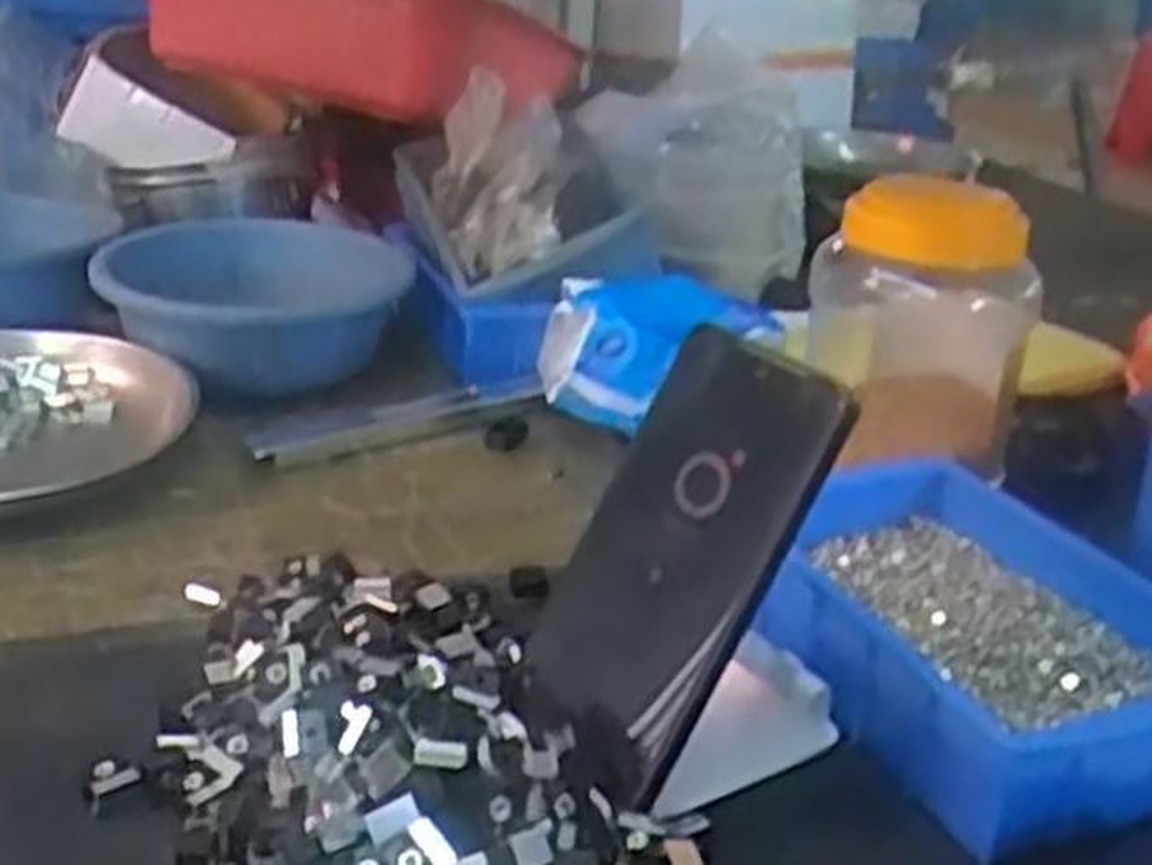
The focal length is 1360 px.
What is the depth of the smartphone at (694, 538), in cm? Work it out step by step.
Edge pixels: (840, 382), (618, 801)
Physical size across the line of sight ≈ 16.9 cm
Apparent size = √((840 − 618)² + (801 − 382)²) = 474 px
Distance = focal length × physical size ÷ apparent size = 1360 × 16.9 ÷ 474 = 48.5 cm
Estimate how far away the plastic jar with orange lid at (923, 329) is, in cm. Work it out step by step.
Edge pixels: (920, 174), (920, 457)
Physical size across the line of sight ≈ 14.8 cm
Apparent size = 457 − 174 = 283 px
Distance = focal length × physical size ÷ apparent size = 1360 × 14.8 ÷ 283 = 71.1 cm
